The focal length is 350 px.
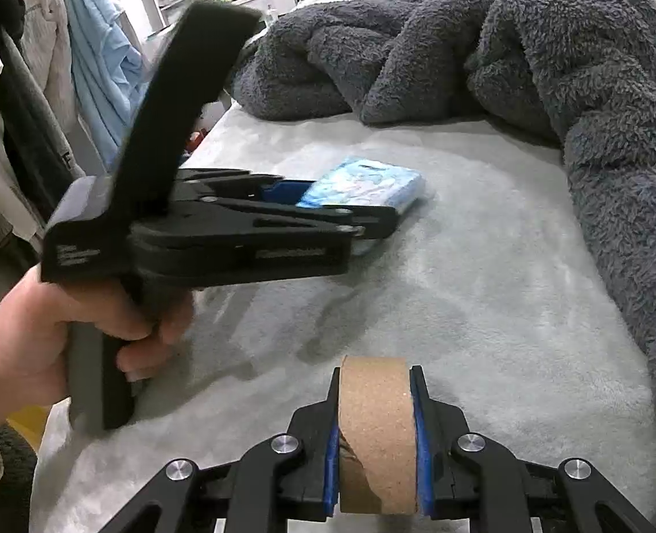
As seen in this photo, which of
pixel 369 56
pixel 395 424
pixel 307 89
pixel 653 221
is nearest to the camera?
pixel 395 424

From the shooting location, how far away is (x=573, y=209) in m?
0.184

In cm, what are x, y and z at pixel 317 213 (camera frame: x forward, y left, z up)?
(15.5, 0.5, 2.3)

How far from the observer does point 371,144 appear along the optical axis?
0.301m

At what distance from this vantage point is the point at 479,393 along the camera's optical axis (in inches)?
5.08

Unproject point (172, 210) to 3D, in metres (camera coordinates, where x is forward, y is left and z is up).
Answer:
(0.121, 0.058, 0.021)

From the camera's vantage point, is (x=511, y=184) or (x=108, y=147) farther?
(x=108, y=147)

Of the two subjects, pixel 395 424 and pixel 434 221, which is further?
pixel 434 221

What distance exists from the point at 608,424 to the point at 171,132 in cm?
19.8

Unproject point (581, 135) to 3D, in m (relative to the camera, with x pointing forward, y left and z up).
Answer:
(0.157, -0.144, 0.081)

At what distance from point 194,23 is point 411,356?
0.160 meters

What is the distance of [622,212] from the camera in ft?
0.415

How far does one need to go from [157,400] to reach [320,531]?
11.7 cm

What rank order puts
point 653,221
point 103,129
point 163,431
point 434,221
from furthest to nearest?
point 103,129 > point 434,221 > point 163,431 > point 653,221

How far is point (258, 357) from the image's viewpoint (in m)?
0.175

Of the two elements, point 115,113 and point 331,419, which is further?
point 115,113

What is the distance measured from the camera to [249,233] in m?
0.117

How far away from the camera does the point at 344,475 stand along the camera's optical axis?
0.080m

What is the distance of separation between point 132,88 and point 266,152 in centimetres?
101.2

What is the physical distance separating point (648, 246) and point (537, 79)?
0.424ft

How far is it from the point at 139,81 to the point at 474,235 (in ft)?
4.217

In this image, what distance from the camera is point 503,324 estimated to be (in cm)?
14.7

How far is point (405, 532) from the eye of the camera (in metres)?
0.099
